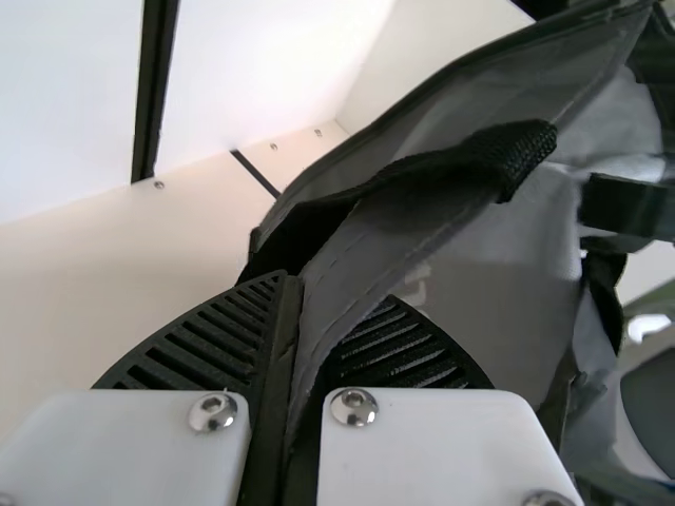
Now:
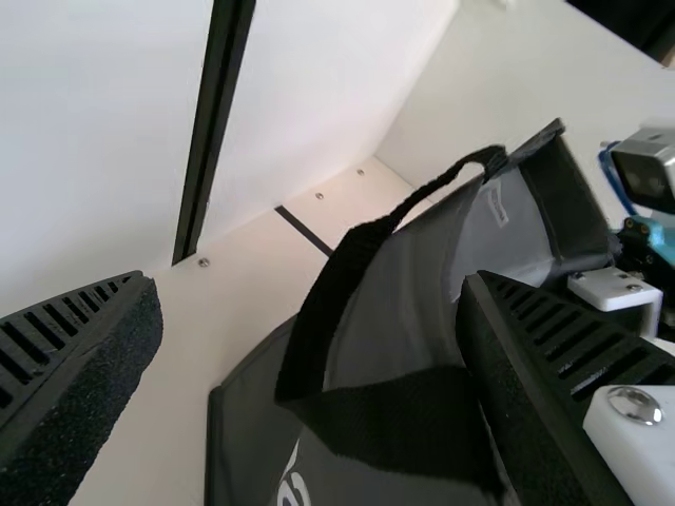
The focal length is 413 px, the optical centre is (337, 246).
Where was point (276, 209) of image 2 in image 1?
[232, 152]
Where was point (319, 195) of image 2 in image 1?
[273, 146]
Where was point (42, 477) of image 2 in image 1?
on the gripper
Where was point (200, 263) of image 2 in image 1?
[156, 184]
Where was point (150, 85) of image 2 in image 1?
[96, 17]
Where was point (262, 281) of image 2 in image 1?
[208, 206]
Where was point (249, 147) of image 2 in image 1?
[195, 86]
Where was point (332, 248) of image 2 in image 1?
[277, 189]
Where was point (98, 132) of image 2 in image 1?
[55, 48]
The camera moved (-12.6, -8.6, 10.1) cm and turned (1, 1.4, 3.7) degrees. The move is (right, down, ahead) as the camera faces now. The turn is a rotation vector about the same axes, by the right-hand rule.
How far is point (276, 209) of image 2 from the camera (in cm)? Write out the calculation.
In image 1: (232, 152)
Lens distortion: small
With the camera's turn undone = (232, 152) rotated by (-1, -1.4, -3.7) degrees = (216, 166)
Disparity in x = 216 - 276 = -60 px
Pixels from centre = 216 - 337 = -121 px
Depth = (focal length * move right - pixels from centre * move ahead) / disparity = (413 * (-12.6) - (-121) * 10.1) / (-60) = (-5203.8 - (-1222.1)) / (-60) = -3981.7 / (-60) = 66.4 cm
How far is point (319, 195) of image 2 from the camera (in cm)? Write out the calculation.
In image 1: (273, 146)
Lens distortion: small
With the camera's turn undone = (273, 146) rotated by (-1, -1.4, -3.7) degrees = (257, 158)
Disparity in x = 257 - 319 = -62 px
Pixels from centre = 257 - 337 = -80 px
Depth = (focal length * move right - pixels from centre * move ahead) / disparity = (413 * (-12.6) - (-80) * 10.1) / (-62) = (-5203.8 - (-808)) / (-62) = -4395.8 / (-62) = 70.9 cm
